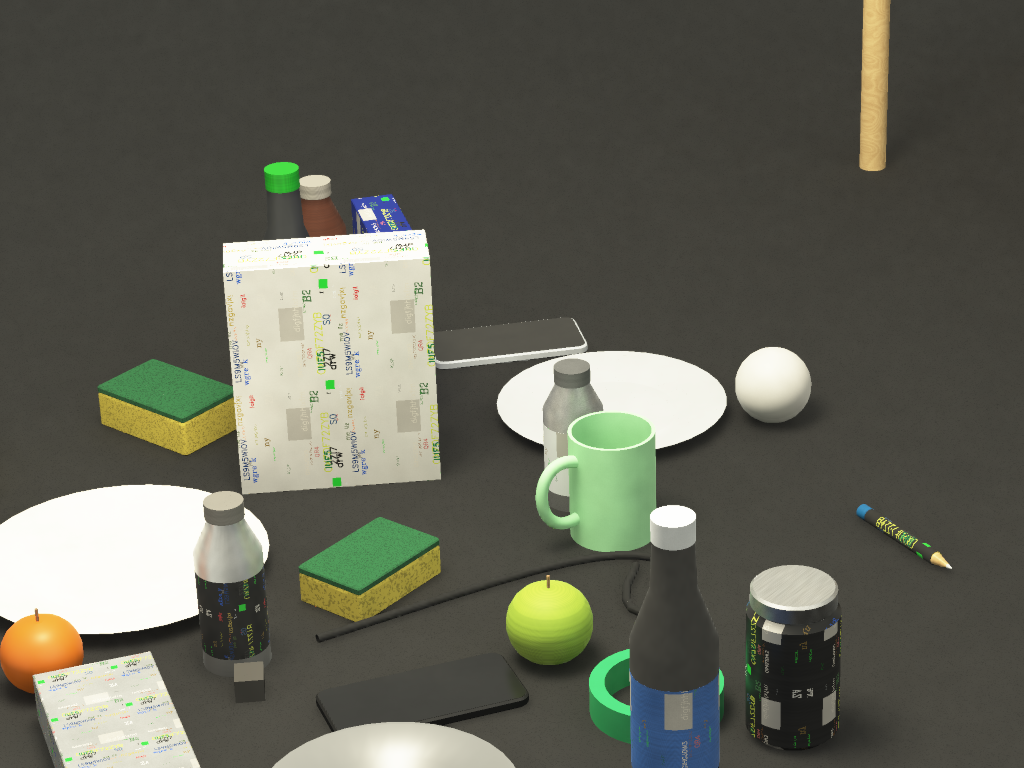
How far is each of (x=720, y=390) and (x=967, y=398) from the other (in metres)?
0.220

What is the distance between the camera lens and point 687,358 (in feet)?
8.299

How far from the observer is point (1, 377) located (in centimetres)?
254.2

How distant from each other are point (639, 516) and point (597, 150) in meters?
0.886

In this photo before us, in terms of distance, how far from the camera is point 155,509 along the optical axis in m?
2.280

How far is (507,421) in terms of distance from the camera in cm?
239.5

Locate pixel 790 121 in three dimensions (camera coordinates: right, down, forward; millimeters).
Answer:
(313, -295, 3071)

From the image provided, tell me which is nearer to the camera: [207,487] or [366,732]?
[366,732]

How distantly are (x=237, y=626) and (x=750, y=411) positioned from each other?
561 millimetres

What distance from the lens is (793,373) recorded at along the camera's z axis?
237.0cm

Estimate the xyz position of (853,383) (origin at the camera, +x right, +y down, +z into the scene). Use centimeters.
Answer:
(30.9, 0.0, 247.1)

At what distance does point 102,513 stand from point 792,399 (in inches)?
23.59

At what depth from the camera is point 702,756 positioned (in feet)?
6.028

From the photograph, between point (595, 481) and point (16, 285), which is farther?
point (16, 285)

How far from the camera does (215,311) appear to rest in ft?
8.725

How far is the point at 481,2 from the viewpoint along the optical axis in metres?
3.489

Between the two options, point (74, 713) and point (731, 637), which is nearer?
point (74, 713)
